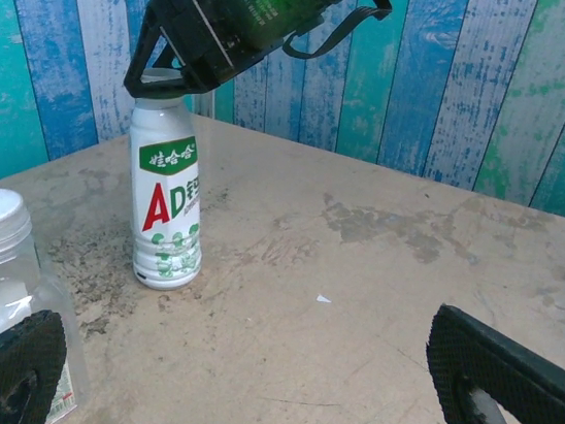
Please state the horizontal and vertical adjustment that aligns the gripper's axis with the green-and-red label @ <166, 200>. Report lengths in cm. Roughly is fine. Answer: You'd move 7 centimeters to the left and 9 centimeters down.
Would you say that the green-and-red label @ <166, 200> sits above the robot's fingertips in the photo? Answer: Yes.
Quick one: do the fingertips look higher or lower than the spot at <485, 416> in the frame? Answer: In the frame, the fingertips appear higher than the spot at <485, 416>.
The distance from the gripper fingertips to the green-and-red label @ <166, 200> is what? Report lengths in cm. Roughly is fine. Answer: The gap is 25 centimeters.
